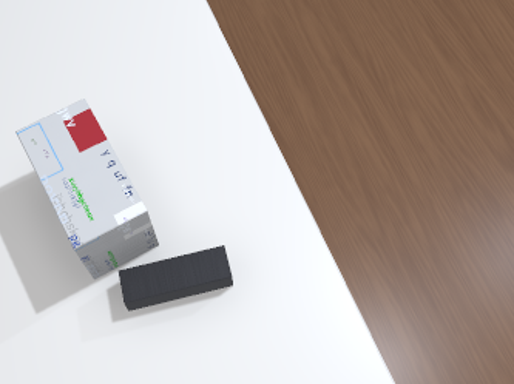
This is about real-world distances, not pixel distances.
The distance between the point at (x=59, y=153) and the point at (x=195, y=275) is 136 mm.
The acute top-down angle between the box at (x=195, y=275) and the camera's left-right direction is 15°.
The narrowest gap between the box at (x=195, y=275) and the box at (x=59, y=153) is 11 mm.
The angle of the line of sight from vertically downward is 23°.
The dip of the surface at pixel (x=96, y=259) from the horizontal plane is 90°.
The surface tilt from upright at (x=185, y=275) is 90°.
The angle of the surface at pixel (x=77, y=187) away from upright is 90°.
